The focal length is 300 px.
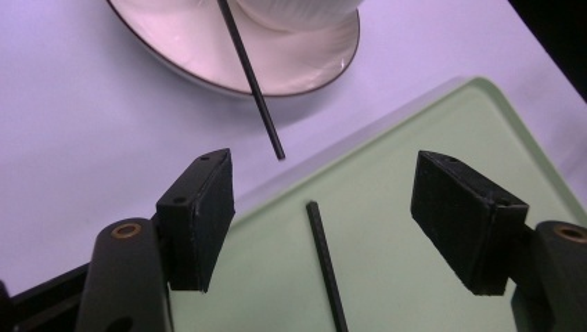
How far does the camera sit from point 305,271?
18.0 cm

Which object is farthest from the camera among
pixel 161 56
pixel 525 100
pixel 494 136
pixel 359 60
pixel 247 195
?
pixel 525 100

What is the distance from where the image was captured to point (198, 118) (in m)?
0.190

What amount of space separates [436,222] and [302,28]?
155 mm

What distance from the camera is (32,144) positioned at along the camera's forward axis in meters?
0.150

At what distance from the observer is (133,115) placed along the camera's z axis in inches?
6.88

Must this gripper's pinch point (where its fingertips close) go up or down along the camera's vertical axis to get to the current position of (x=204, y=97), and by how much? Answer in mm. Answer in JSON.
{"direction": "up", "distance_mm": 47}

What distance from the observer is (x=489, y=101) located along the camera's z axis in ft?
1.073

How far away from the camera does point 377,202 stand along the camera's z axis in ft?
0.720

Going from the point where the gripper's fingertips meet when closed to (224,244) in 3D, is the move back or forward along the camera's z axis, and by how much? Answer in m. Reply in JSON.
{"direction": "forward", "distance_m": 0.054}

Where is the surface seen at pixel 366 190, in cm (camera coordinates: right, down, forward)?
(5.3, 1.7, 21.9)

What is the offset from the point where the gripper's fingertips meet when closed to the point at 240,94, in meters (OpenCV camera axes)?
(-0.041, -0.043, 0.061)

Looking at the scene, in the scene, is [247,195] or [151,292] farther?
[247,195]

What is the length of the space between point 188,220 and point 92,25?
0.590ft

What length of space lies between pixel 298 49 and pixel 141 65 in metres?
0.111

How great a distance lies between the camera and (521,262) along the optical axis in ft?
0.222

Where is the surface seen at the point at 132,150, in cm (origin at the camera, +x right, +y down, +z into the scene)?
(-9.1, -0.9, 16.8)

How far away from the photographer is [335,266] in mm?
189

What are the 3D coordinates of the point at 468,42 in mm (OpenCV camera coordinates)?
(210, -149, 357)

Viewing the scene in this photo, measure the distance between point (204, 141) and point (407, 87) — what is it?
199mm

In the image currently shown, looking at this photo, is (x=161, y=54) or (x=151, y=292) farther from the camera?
(x=161, y=54)

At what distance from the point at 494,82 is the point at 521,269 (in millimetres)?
358

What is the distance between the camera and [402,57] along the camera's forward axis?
29.6 centimetres

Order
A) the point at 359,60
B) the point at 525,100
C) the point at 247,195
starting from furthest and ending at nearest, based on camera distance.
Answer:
1. the point at 525,100
2. the point at 359,60
3. the point at 247,195

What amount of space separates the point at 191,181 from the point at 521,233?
82 mm

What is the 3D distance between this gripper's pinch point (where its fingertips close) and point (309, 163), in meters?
0.100

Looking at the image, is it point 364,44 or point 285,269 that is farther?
point 364,44
